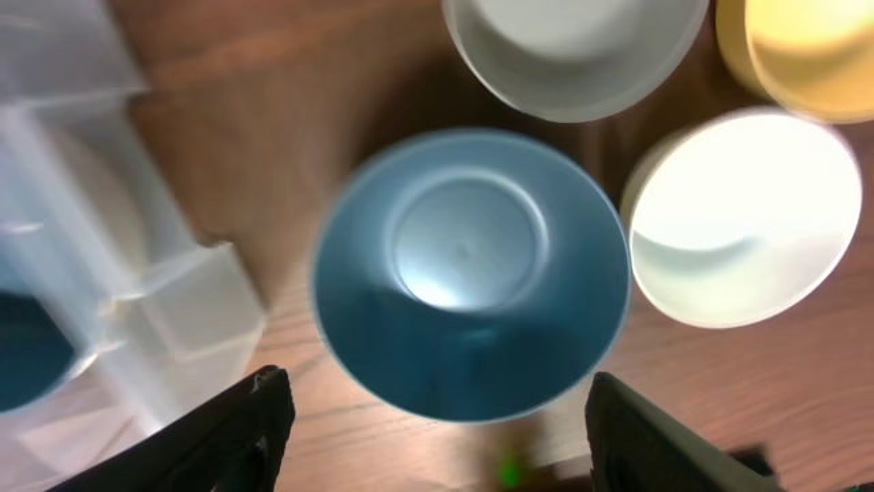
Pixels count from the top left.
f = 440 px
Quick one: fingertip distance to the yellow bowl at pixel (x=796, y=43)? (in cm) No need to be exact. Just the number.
30
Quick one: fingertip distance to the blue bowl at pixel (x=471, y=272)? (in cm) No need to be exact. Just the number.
21
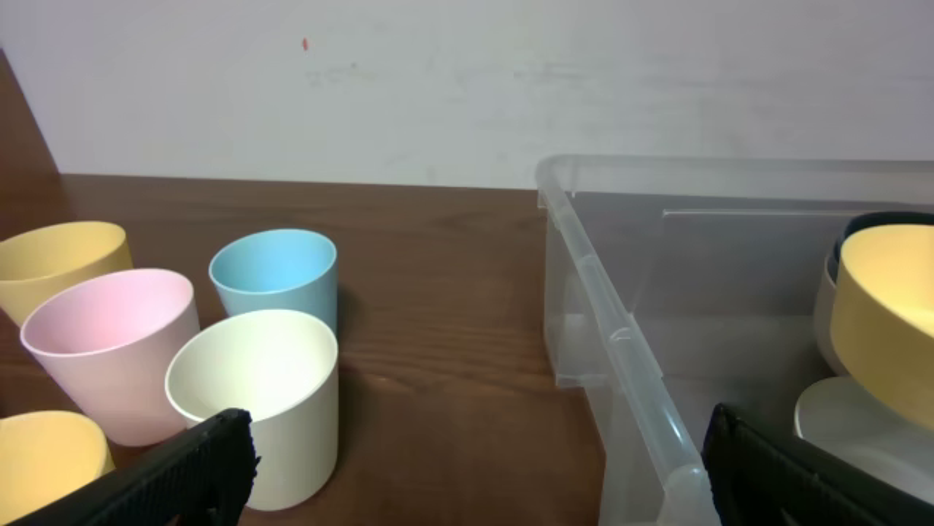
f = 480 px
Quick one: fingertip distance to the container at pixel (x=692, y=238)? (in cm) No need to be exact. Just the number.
31
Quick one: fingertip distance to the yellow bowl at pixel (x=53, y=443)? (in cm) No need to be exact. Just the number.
21
